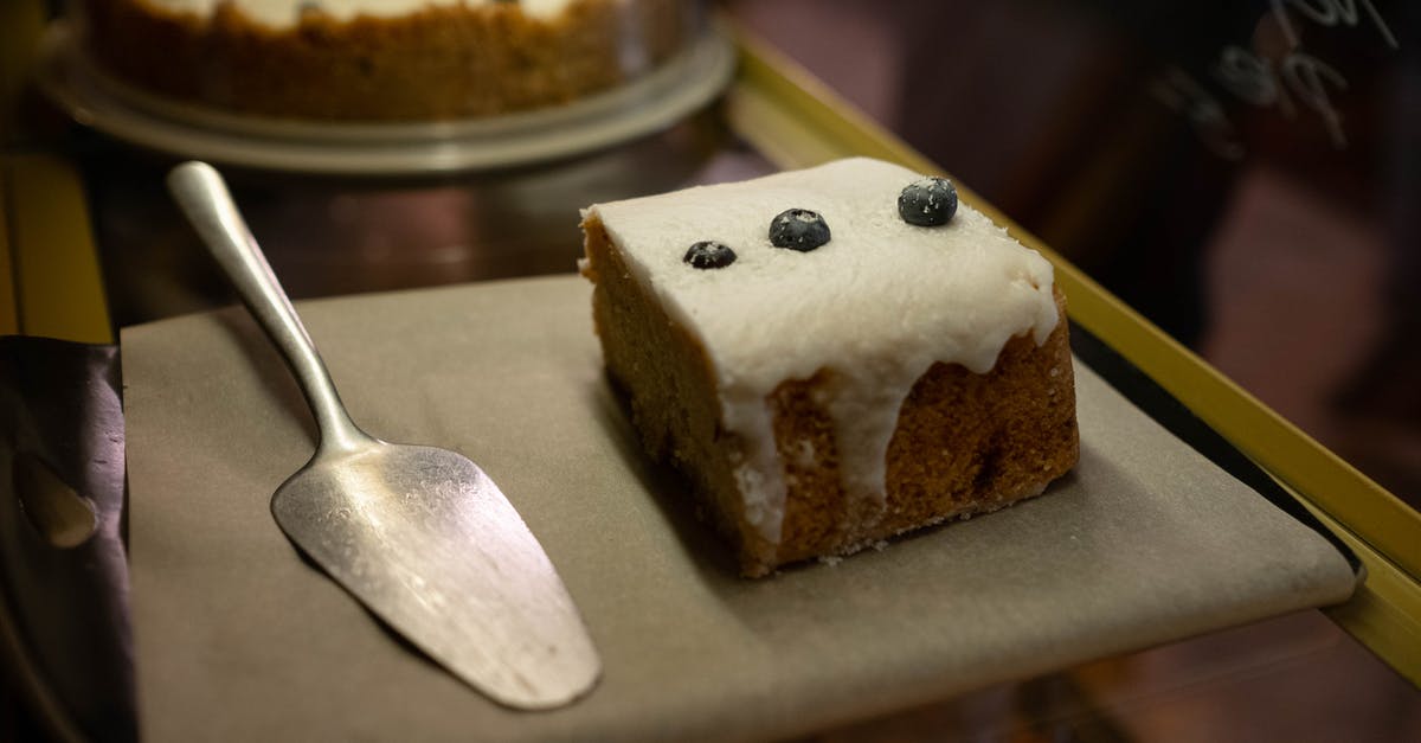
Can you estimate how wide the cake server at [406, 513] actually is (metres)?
0.05 m
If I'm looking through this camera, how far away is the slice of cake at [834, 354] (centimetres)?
53 cm
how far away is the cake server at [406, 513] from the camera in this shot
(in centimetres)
54 cm
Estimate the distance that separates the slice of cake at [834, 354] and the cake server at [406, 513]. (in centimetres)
13 cm
